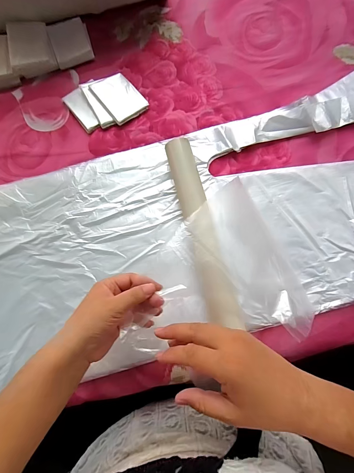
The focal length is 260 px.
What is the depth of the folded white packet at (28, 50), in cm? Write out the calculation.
Edge pixels: (32, 21), (32, 77)
Actual span ≈ 9.7 cm
Apparent span = 77 - 21 = 56 px
Distance from the camera = focal length · actual span / apparent span = 260 · 9.7 / 56 = 45.0 cm
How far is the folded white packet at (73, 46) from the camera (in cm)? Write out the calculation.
Edge pixels: (64, 21), (77, 65)
Actual span ≈ 8.4 cm
Apparent span = √((77 - 64)² + (65 - 21)²) = 46 px
Distance from the camera = focal length · actual span / apparent span = 260 · 8.4 / 46 = 47.5 cm
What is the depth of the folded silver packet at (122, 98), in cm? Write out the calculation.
Edge pixels: (104, 78), (135, 117)
Actual span ≈ 8.4 cm
Apparent span = √((135 - 104)² + (117 - 78)²) = 50 px
Distance from the camera = focal length · actual span / apparent span = 260 · 8.4 / 50 = 43.7 cm
